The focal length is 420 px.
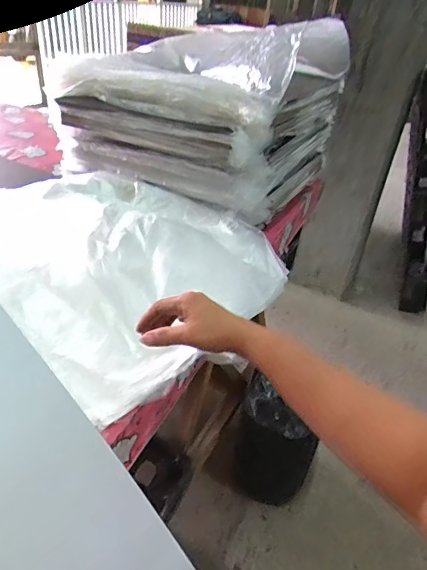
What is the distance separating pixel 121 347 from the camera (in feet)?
1.710

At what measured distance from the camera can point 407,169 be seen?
2.324 metres

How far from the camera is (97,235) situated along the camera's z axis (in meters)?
0.666

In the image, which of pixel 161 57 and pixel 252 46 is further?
pixel 161 57

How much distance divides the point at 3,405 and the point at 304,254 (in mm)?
1854

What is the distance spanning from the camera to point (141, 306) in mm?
574

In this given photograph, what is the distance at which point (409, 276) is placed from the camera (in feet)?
6.661

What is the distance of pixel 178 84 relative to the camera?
0.750 m

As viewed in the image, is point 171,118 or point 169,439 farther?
point 169,439

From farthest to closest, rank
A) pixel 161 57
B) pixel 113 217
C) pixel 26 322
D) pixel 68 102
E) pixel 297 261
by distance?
pixel 297 261
pixel 161 57
pixel 68 102
pixel 113 217
pixel 26 322

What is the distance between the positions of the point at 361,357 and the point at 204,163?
4.557 feet

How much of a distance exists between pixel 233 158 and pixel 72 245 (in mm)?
310

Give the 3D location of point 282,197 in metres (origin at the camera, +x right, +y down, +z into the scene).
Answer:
(0.143, -0.183, 0.867)

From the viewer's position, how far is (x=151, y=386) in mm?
475

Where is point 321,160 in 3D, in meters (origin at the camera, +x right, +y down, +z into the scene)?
(0.278, -0.322, 1.074)

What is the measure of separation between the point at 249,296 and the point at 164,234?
18.2cm

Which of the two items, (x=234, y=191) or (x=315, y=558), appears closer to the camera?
(x=234, y=191)

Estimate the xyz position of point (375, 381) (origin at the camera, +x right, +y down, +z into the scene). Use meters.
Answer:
(0.710, 0.421, 1.825)

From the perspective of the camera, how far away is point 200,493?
1.312 meters

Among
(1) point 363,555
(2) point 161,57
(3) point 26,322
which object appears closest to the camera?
(3) point 26,322

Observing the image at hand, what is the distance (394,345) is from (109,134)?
1.453 metres

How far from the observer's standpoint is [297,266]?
211.7cm

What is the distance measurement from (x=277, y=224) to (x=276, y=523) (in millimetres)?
871
